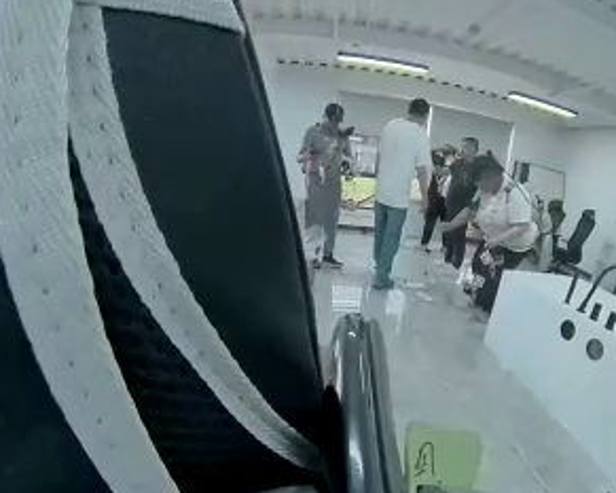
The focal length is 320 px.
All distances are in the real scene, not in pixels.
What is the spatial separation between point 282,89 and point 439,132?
2649mm

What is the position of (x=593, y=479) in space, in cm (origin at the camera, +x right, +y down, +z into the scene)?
(122.1, 94.9, 78.6)

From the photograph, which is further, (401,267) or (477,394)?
(401,267)

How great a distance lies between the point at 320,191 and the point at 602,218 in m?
4.52

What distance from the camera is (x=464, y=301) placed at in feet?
9.22

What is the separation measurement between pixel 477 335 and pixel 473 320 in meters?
0.30

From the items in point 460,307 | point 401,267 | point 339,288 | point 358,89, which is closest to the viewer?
point 460,307

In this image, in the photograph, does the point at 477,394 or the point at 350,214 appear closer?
the point at 477,394

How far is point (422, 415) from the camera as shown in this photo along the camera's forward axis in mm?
1308

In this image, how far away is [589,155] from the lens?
4.36m

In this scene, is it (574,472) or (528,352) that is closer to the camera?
(574,472)

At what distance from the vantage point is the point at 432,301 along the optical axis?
2.78m

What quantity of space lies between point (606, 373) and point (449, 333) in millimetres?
1220

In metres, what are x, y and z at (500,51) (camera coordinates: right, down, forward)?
(2.294, -2.661, 3.559)

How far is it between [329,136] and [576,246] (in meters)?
3.82

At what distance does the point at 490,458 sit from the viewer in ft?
3.30

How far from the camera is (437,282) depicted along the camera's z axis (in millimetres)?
3325

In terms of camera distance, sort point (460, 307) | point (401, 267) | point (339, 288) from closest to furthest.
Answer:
1. point (460, 307)
2. point (339, 288)
3. point (401, 267)

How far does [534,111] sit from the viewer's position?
478.7 centimetres

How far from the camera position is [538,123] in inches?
189.29

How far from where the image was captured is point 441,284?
3.28m

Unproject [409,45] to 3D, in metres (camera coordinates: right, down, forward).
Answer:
(1.152, -2.593, 3.790)

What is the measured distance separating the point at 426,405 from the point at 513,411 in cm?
49.0
